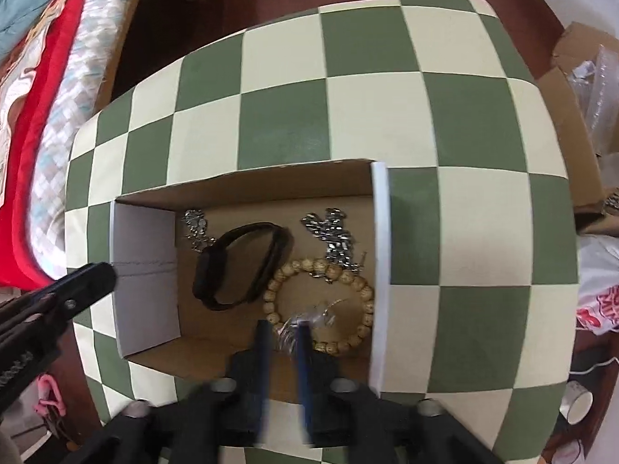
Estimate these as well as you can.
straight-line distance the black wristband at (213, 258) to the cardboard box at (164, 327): 8.0cm
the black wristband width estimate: 4.7cm
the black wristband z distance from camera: 19.0cm
